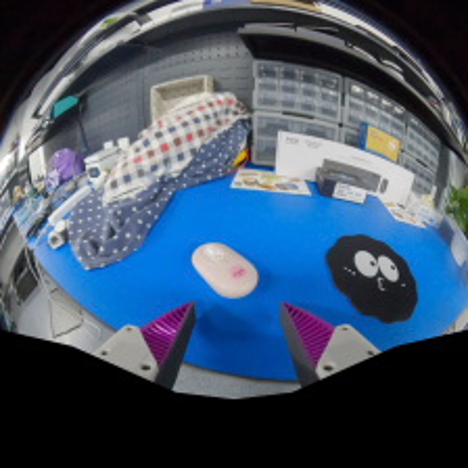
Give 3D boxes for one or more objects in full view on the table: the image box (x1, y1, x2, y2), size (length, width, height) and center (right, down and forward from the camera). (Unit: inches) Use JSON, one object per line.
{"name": "pink computer mouse", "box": [192, 242, 259, 299], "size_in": [3.8, 2.0, 1.2], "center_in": [-0.6, 1.9, 9.3]}

